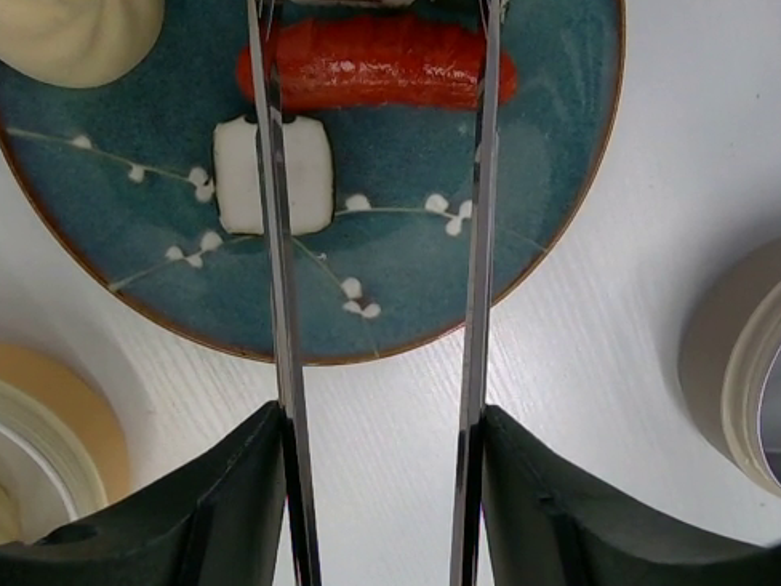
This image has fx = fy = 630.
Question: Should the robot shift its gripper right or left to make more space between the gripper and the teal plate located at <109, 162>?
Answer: right

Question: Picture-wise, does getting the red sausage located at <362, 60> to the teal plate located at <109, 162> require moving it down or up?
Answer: down

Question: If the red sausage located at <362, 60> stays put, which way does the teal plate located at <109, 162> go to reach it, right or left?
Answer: right

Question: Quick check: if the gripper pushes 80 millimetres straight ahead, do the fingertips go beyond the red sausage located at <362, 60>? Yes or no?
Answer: no

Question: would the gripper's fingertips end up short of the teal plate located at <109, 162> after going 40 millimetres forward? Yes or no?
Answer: yes

